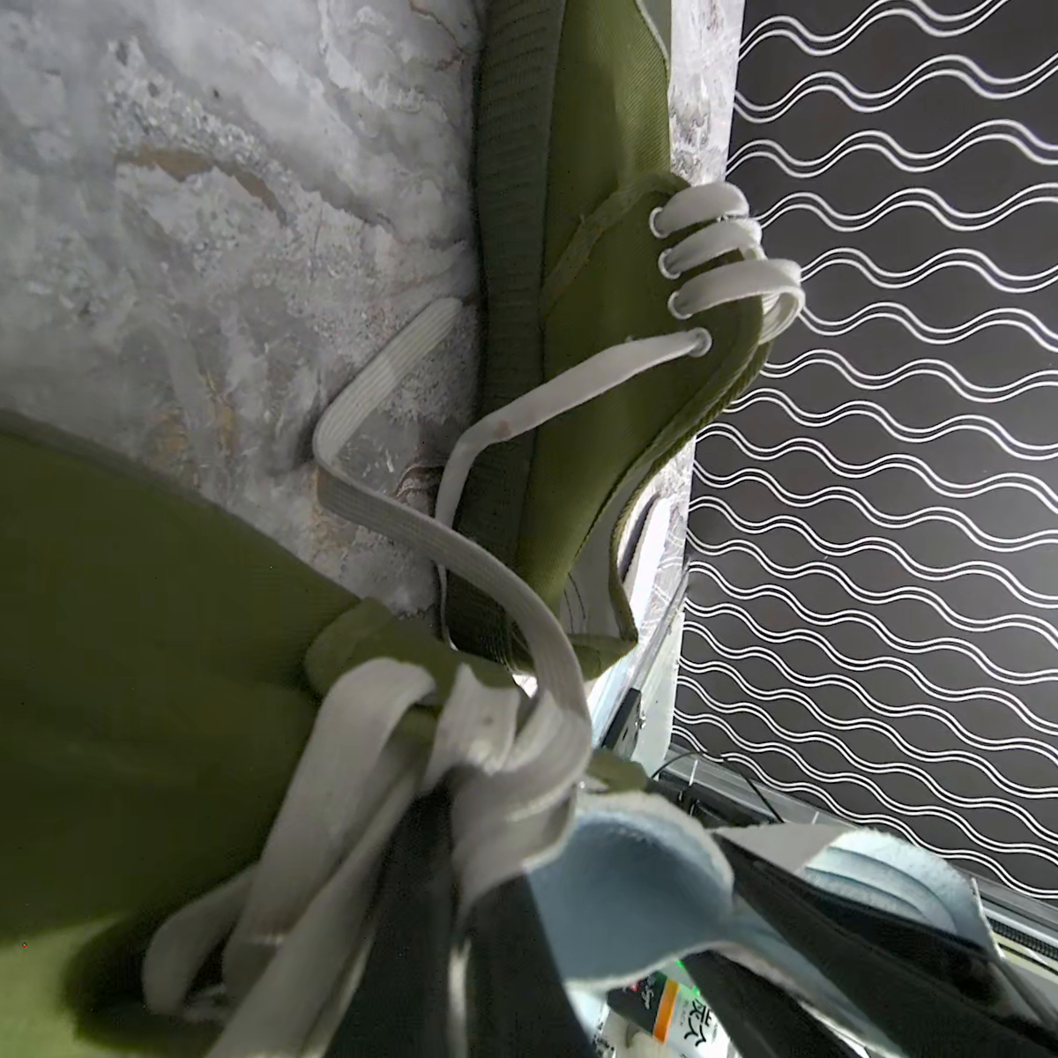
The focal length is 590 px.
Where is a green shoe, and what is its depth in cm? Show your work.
Location: (622, 255)
Edge pixels: (487, 324), (765, 351)
Apparent size = sqrt((765 - 487)^2 + (351 - 324)^2) = 279 px
Physical size ≈ 8.7 cm
Distance from the camera = focal length * physical size / apparent size = 590 * 8.7 / 279 = 18.4 cm
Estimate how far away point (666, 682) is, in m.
0.73
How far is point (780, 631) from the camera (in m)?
0.69
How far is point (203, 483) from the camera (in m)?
0.14
